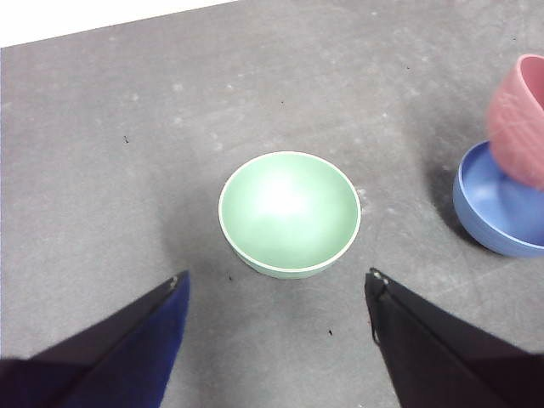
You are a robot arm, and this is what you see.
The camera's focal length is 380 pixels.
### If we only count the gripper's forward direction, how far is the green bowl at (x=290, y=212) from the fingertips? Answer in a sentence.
Depth-wise, along the approach, the green bowl at (x=290, y=212) lies in front of the fingers by 33.3 cm.

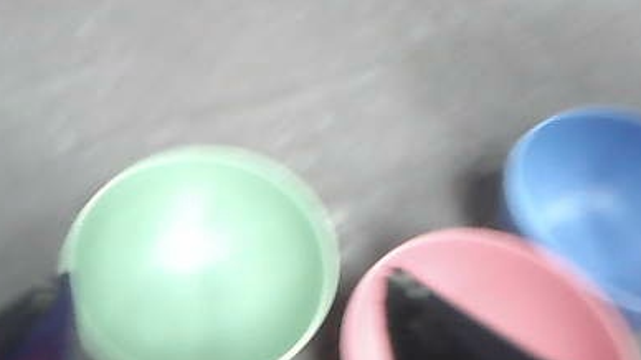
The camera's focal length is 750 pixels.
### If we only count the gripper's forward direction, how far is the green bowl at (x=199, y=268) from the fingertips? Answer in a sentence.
Depth-wise, along the approach, the green bowl at (x=199, y=268) lies in front of the fingers by 31.7 cm.

